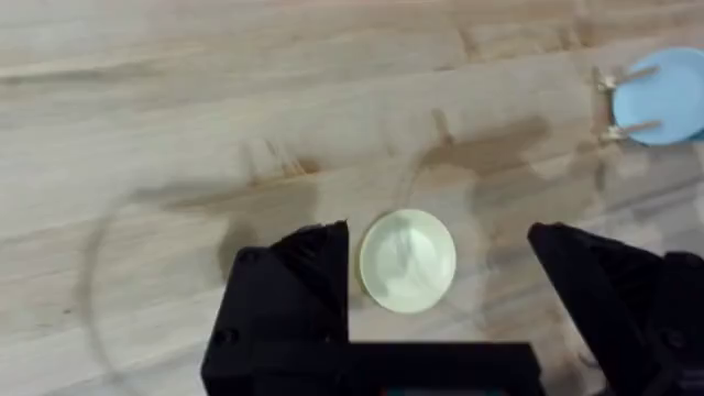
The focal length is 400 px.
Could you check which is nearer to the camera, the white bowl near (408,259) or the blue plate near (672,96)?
the white bowl
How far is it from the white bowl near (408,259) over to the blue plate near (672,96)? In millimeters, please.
around 417 mm
